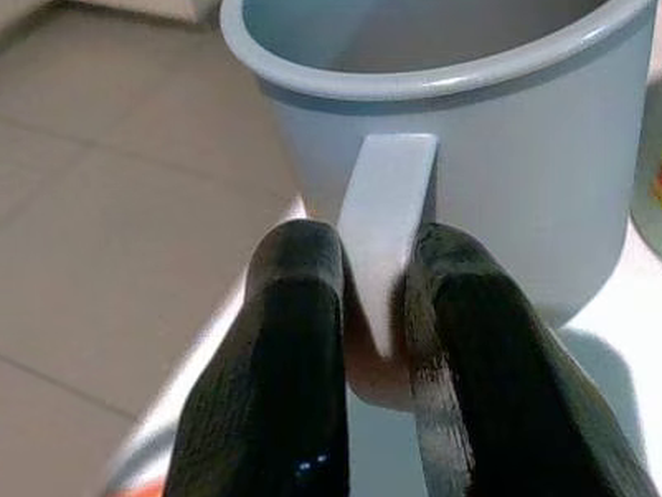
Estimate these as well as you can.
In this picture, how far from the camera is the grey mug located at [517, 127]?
about 11.4 centimetres
